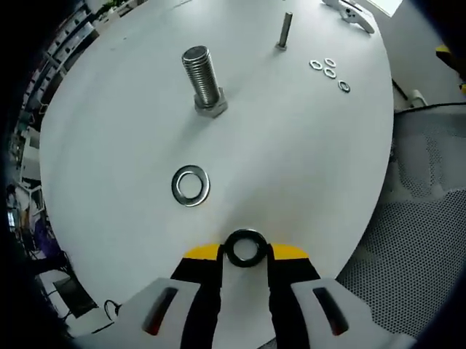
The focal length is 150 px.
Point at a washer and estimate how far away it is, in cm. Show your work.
Pixel: (194, 170)
Edges: (184, 167), (197, 205)
Size in the image = sqrt((197 - 184)**2 + (205 - 167)**2) = 40 px
True size ~ 3.6 cm
Depth = focal length * true size / size in the image = 150 * 3.6 / 40 = 13.5 cm
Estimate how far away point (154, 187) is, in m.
0.130
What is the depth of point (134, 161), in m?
0.133
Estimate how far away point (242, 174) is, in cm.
13.1
